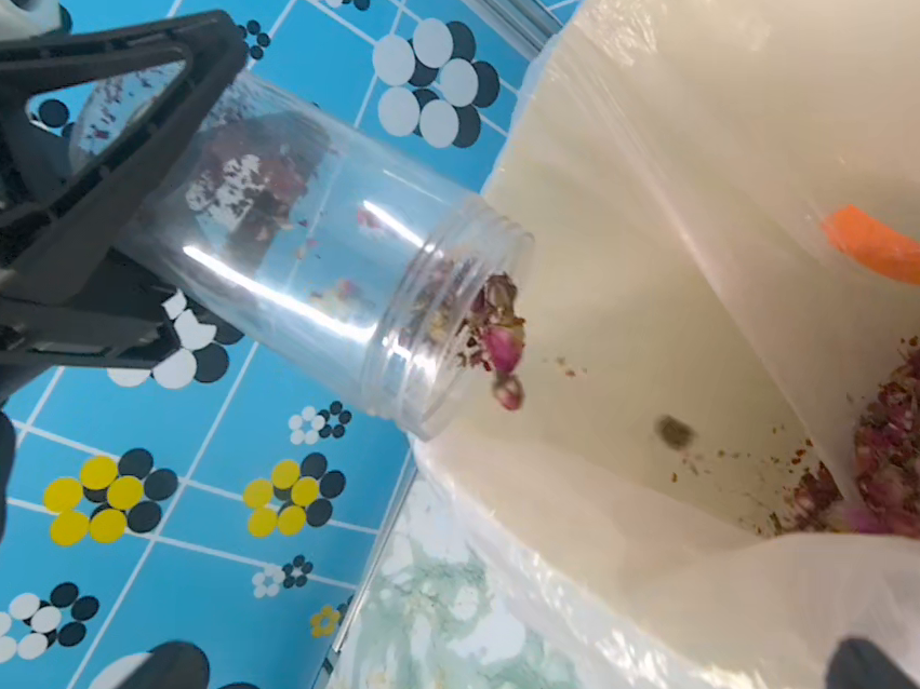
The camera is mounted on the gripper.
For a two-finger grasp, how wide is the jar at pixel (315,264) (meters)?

Looks like 0.063 m.

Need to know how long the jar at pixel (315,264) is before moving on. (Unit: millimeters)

I make the jar at pixel (315,264) about 91 mm.

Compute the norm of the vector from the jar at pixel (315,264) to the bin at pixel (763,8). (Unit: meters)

Roughly 0.186 m in a straight line.

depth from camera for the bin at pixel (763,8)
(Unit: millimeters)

Roughly 266 mm from the viewpoint.

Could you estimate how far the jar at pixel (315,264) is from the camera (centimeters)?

Roughly 19.2 cm from the viewpoint.

